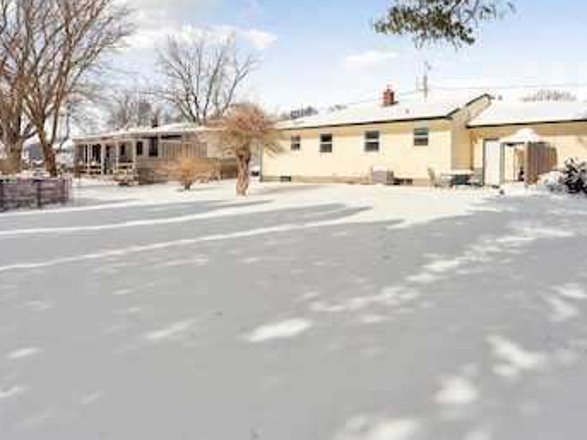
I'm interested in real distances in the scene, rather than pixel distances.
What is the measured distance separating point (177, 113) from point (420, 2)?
4286 cm

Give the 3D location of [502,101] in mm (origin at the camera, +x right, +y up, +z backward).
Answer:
(10503, 6030, -23610)

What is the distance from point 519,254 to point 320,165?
18.1 metres

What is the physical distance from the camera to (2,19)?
2089cm

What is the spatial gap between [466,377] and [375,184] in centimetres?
1857

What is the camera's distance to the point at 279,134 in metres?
17.4

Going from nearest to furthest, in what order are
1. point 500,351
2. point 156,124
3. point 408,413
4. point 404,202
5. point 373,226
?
point 408,413
point 500,351
point 373,226
point 404,202
point 156,124

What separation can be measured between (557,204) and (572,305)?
9240mm

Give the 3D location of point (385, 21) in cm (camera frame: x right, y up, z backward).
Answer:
(116, 251, -577)

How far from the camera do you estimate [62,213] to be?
12.8 m

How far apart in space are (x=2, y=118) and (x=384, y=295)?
2218cm

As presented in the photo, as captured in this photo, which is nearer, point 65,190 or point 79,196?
point 65,190

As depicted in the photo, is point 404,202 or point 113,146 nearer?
point 404,202

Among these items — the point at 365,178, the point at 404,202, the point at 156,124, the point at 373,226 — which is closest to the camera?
the point at 373,226

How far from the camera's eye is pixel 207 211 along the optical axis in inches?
502

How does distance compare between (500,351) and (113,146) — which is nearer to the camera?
(500,351)

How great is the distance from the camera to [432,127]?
2025cm

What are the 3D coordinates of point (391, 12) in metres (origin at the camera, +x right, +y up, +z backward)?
(1.21, 2.58, -5.68)

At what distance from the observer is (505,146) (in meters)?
19.2

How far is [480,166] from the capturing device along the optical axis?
68.4ft

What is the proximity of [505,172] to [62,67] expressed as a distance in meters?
20.5

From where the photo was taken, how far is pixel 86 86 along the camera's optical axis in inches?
909

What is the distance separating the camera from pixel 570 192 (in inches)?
574
